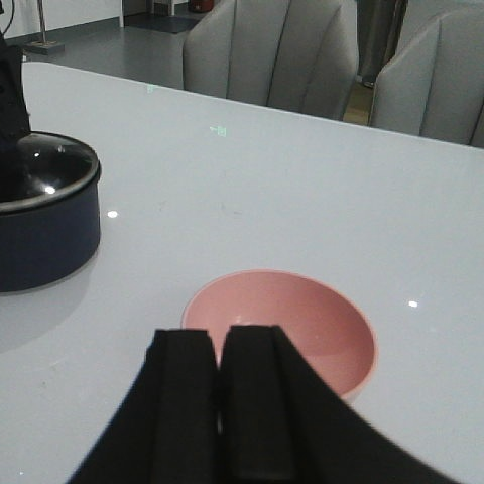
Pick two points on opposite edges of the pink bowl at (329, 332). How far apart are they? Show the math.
Real span ≈ 13.1 cm
Edges: (193, 297), (375, 353)
Span in pixels = √((375 - 193)² + (353 - 297)²) = 190 px
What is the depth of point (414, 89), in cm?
118.3
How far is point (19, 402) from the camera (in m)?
0.354
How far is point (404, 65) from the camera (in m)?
1.162
